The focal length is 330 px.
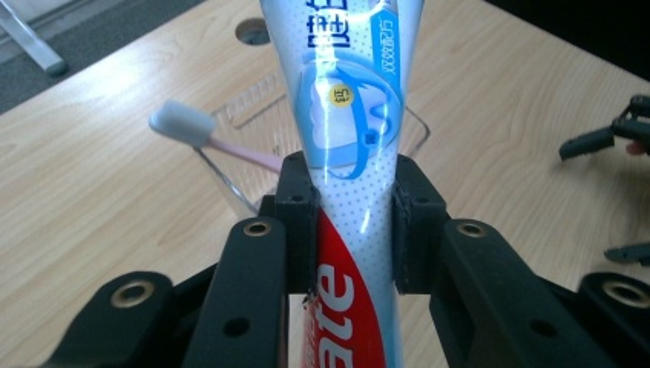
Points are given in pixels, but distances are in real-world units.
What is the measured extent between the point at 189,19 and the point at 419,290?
414mm

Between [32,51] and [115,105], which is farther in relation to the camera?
[32,51]

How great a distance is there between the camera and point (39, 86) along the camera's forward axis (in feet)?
3.531

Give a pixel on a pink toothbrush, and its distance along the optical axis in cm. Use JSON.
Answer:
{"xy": [184, 124], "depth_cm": 15.6}

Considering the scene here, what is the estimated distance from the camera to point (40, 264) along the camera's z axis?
0.250 m

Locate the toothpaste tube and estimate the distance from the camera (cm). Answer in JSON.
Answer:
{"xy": [348, 115], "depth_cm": 8.7}

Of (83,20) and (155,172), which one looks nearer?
(155,172)

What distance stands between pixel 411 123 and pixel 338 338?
0.145 metres

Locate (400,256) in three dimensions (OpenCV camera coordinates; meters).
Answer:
(0.019, 0.019, 0.085)

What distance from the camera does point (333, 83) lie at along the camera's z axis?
86 millimetres

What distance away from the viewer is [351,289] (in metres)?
0.087

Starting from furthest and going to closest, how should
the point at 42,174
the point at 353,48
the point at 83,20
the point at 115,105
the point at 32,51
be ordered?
the point at 83,20 > the point at 32,51 > the point at 115,105 > the point at 42,174 > the point at 353,48

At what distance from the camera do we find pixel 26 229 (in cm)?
26.2

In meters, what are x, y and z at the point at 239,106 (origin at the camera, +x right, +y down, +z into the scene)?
(-0.049, -0.045, 0.191)

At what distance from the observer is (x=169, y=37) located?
1.211 feet

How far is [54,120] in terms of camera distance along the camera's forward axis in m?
0.310

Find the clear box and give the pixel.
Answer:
(247, 115)

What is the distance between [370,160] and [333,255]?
27 millimetres

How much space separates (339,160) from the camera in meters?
0.088

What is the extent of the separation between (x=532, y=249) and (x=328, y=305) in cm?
25.7
